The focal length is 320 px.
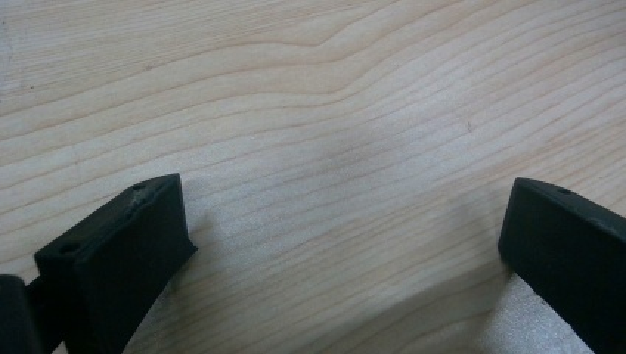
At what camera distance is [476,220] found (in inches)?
3.93

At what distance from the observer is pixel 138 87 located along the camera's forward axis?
4.74 inches

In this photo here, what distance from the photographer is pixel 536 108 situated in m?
0.118

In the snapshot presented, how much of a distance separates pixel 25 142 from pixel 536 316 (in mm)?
171

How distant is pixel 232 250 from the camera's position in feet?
0.314

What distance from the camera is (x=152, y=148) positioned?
11.0 centimetres

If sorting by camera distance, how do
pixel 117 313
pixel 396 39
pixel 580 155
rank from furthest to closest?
pixel 396 39, pixel 580 155, pixel 117 313

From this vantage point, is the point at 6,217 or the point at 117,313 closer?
the point at 117,313

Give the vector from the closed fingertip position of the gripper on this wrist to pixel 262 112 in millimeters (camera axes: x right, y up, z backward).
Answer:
(-28, 31, -2)

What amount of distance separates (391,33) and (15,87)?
14.8cm

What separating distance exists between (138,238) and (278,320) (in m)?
0.044

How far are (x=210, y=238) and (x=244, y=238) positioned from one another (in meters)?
0.010

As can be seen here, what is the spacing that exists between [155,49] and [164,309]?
0.099 metres

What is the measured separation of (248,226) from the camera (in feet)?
0.324

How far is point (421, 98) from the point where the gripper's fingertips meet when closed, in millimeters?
48

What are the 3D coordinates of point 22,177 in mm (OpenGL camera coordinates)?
(-96, 0, -105)

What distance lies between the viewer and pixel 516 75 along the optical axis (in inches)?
4.88

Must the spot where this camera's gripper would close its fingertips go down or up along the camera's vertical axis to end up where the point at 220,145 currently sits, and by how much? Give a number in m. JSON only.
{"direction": "up", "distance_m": 0.018}

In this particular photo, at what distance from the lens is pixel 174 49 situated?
0.421 ft

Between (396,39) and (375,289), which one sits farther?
(396,39)

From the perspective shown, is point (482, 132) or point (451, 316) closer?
point (451, 316)

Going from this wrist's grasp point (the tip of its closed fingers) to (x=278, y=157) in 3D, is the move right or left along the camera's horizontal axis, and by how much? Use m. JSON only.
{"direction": "left", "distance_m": 0.021}

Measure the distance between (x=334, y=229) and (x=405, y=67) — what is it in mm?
71

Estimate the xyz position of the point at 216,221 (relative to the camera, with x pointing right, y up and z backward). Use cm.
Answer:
(-3.0, -1.4, -9.9)

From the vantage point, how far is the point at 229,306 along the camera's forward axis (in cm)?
8.9

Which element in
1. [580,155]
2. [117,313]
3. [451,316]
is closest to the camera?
[117,313]

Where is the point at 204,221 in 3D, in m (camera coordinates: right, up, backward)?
(-0.034, -0.014, -0.099)
